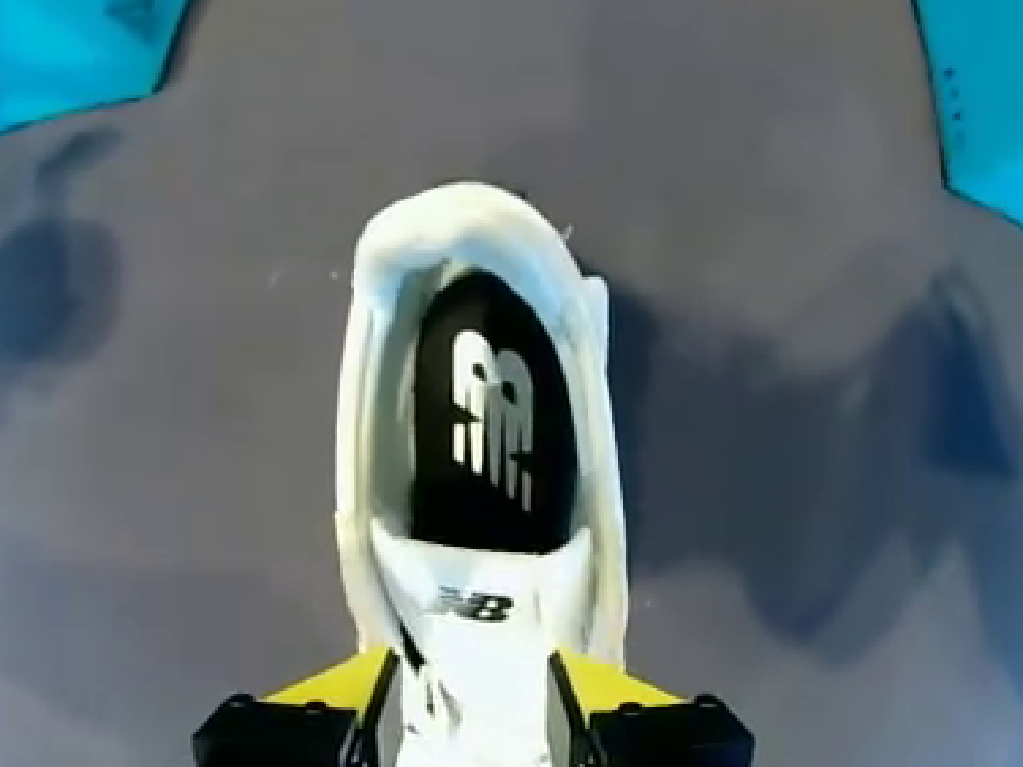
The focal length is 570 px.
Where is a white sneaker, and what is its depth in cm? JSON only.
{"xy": [477, 458], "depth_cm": 19.6}
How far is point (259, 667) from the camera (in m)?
0.257
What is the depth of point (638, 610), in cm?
23.9
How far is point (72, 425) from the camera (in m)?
0.248
